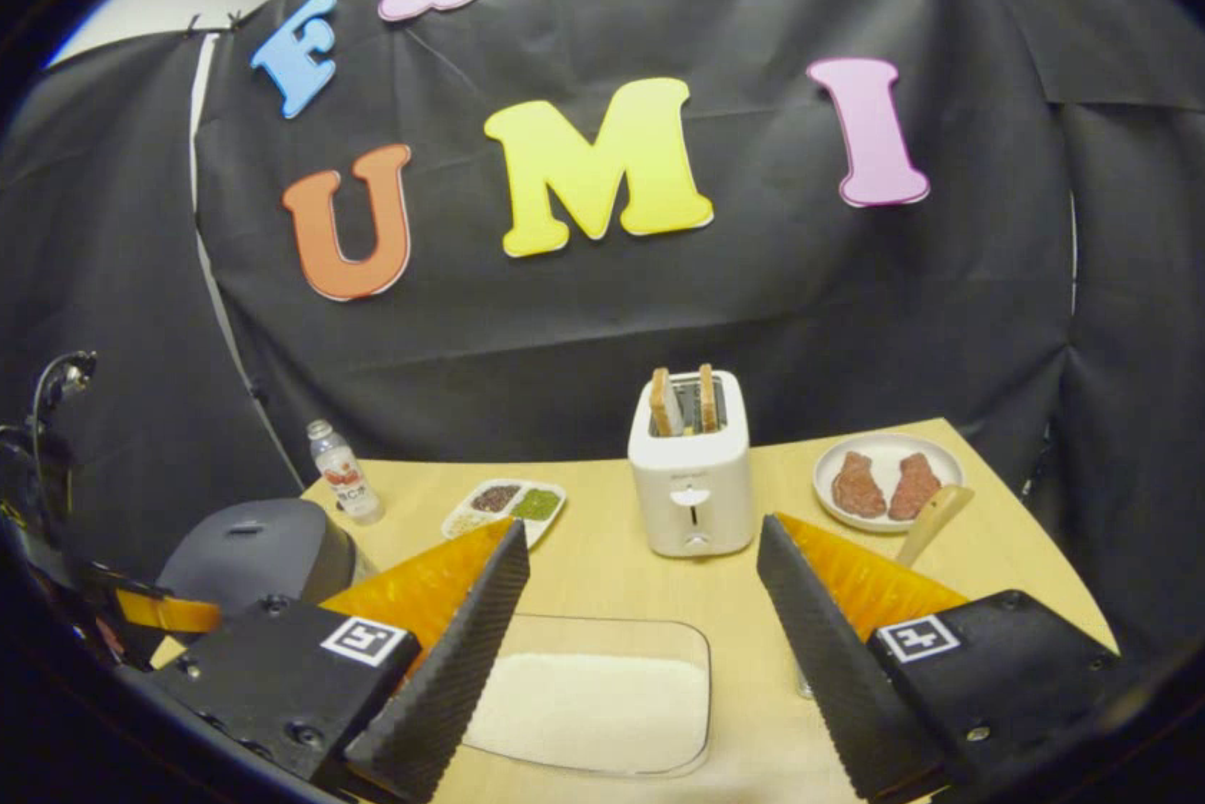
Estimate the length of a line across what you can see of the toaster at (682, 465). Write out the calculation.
Physical size: about 11.8 cm
Opposite edges: (632, 469), (749, 460)
Apparent size = sqrt((749 - 632)^2 + (469 - 460)^2) = 117 px
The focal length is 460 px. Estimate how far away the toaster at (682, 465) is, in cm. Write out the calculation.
Depth = focal length * physical size / apparent size = 460 * 11.8 / 117 = 46.4 cm
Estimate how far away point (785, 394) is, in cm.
77.2
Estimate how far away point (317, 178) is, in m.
0.690
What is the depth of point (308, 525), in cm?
31.4
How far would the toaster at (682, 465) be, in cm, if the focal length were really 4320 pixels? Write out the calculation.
Depth = focal length * physical size / apparent size = 4320 * 11.8 / 117 = 435.7 cm
